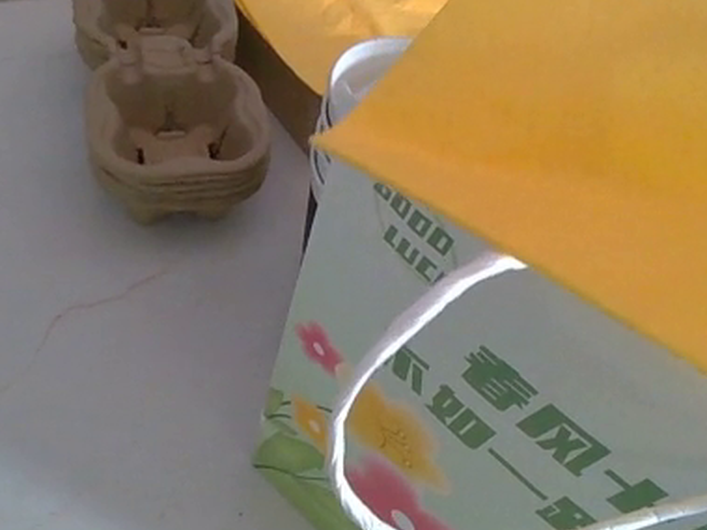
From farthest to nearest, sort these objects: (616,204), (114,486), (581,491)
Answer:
(114,486) → (581,491) → (616,204)

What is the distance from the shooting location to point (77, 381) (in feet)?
1.286

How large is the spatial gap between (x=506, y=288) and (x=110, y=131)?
31.0 centimetres

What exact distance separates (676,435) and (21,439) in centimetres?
31.8

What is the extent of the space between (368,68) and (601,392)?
228 mm

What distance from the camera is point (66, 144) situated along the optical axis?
0.489 m

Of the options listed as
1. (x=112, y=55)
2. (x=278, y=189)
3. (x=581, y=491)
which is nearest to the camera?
(x=581, y=491)

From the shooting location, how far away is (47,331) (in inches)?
15.98

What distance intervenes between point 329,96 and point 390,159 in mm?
191

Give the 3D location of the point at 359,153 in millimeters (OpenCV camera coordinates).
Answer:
(1, -24, 159)

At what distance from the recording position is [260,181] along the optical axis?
0.443 m

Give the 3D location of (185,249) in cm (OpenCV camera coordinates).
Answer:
(-10.6, -1.0, 46.1)

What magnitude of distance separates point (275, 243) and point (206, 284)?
5.6 cm

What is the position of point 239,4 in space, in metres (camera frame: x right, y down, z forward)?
(-0.083, -0.189, 0.529)

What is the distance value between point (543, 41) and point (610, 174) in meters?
0.034

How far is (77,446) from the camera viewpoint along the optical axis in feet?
1.220

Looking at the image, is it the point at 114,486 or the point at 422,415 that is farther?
the point at 114,486

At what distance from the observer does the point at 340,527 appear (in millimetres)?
351

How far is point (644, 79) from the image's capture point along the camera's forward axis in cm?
16.1

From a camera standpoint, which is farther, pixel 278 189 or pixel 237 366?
pixel 278 189

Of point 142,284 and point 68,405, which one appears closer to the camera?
point 68,405

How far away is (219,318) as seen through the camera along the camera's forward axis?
0.436m

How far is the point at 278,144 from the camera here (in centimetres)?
53.3
